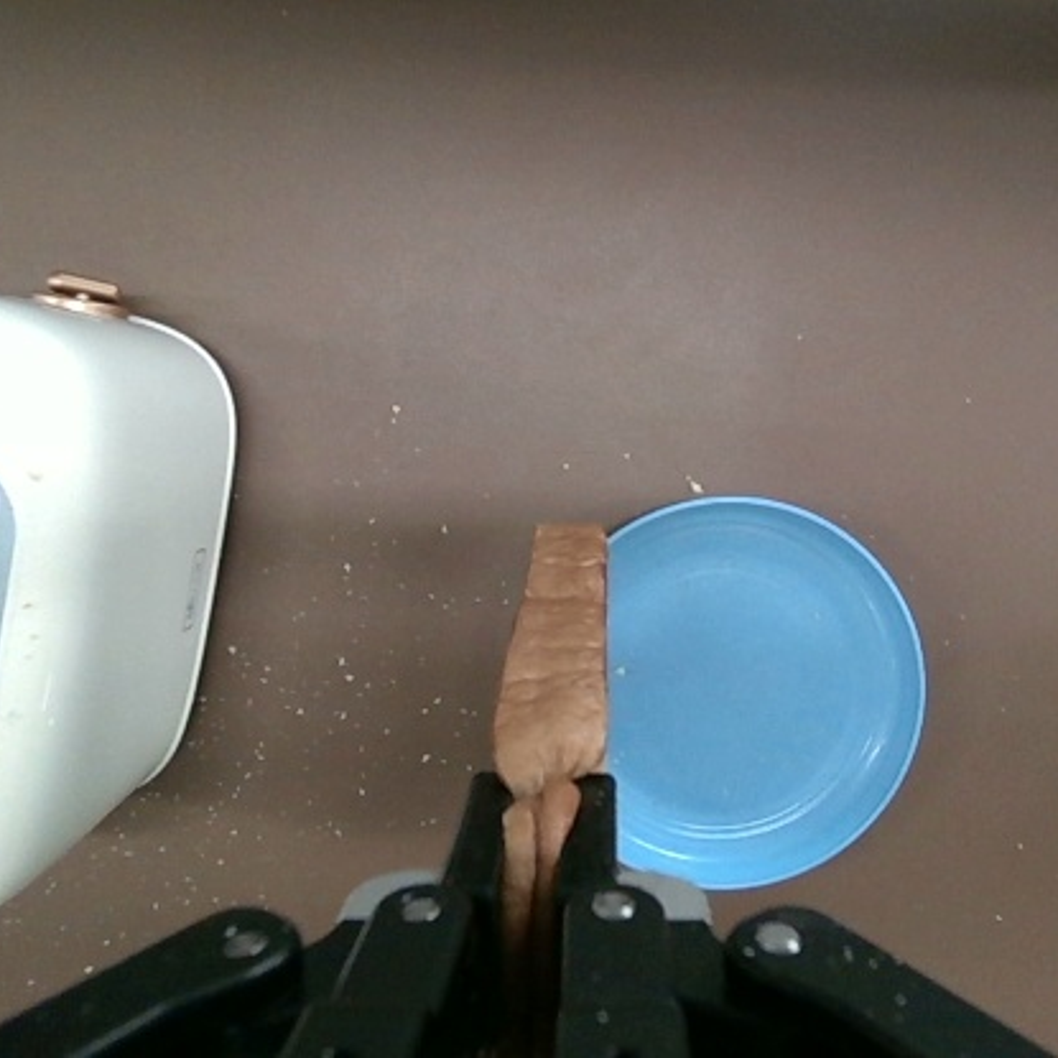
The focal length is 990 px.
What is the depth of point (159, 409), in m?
0.382
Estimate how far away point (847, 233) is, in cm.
50.5
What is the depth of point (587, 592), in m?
0.208
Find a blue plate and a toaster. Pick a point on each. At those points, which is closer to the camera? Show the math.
Blue plate: at (766, 651), depth ≈ 50.6 cm
Toaster: at (8, 465), depth ≈ 32.2 cm
Depths: 32.2 < 50.6
Answer: toaster
